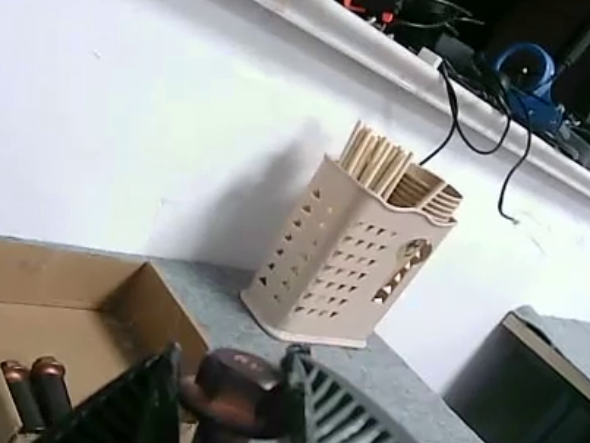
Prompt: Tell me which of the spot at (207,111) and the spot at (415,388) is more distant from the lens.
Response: The spot at (415,388)

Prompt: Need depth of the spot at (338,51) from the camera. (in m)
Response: 0.64 m

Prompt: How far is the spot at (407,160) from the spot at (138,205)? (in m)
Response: 0.26 m

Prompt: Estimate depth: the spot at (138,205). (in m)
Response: 0.59 m

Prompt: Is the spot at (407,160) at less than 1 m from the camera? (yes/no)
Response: Yes

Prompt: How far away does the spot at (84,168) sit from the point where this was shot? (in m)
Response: 0.53 m

